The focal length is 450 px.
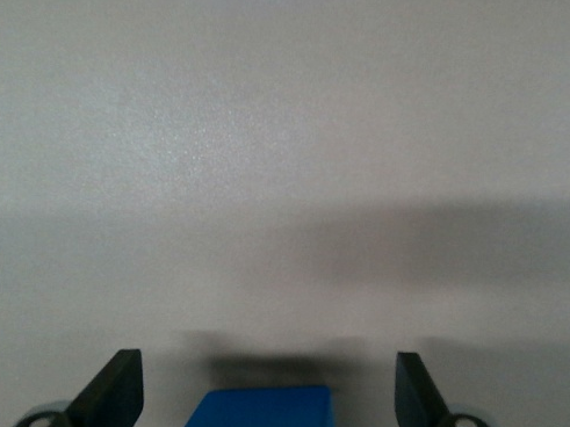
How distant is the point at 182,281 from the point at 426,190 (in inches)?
3.89

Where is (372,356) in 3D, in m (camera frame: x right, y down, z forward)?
(0.033, 0.054, 0.169)

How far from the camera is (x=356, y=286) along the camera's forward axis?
0.552 feet

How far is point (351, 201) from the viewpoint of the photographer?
166 millimetres

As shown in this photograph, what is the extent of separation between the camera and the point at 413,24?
0.522ft

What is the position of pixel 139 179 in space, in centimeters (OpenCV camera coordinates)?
(-5.6, -1.3, 17.7)

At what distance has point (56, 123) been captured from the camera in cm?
18.0

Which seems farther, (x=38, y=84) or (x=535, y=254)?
(x=38, y=84)

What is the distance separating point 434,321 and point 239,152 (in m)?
0.097

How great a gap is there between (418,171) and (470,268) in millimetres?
41

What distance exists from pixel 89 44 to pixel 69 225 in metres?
0.072

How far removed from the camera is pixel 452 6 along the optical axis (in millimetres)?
157

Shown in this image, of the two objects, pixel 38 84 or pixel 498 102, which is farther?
pixel 38 84

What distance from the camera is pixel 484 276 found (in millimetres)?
162

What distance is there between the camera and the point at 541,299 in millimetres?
160

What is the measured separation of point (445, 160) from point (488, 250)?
0.119ft

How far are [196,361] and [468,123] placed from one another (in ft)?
0.449

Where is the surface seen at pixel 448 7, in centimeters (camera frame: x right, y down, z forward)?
(5.9, -7.4, 15.7)

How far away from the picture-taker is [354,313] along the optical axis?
0.555 feet

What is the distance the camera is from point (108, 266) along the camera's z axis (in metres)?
0.181
